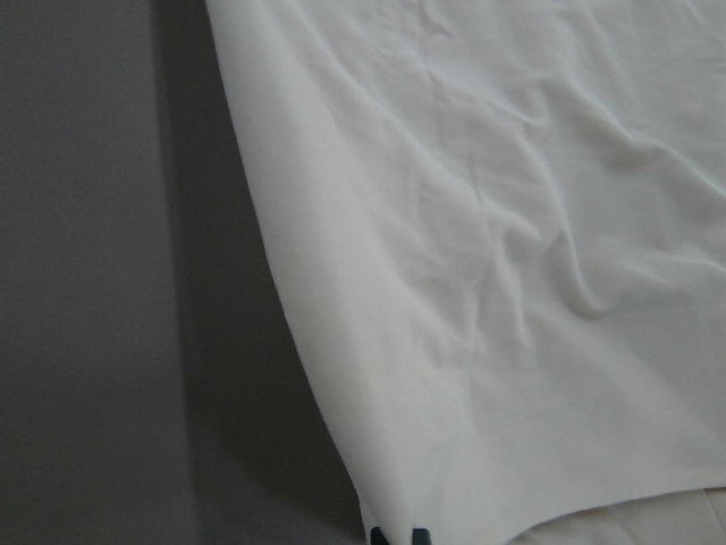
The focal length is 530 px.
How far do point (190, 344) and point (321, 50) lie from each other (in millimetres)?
124

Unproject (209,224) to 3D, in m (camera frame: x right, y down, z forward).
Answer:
(-0.056, -0.019, 0.191)

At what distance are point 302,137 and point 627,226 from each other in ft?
0.57

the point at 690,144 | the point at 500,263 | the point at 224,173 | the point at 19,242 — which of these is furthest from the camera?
the point at 690,144

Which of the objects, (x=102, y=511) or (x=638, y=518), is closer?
(x=102, y=511)

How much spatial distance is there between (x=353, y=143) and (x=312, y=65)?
34mm

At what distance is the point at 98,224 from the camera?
17.7 cm

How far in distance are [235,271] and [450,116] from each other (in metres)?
0.12

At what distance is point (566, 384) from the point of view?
23.4cm

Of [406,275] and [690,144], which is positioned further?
[690,144]

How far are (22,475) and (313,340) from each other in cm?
10.1

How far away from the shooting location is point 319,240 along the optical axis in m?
0.17

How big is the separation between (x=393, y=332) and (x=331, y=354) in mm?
43

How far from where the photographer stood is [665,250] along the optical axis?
26.7 centimetres

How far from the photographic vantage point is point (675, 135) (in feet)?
0.93

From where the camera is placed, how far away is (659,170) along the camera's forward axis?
0.27 m

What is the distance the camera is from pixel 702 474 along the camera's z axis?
25.4 cm

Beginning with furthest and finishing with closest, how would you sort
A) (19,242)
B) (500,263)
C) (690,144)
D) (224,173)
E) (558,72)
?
1. (690,144)
2. (558,72)
3. (500,263)
4. (224,173)
5. (19,242)

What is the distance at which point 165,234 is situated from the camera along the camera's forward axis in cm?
18.5

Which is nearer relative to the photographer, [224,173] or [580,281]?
[224,173]

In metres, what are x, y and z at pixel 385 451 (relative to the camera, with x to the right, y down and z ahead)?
(0.006, 0.050, 0.152)

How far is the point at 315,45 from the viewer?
0.21m

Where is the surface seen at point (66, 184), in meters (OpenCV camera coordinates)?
(-0.099, -0.030, 0.175)
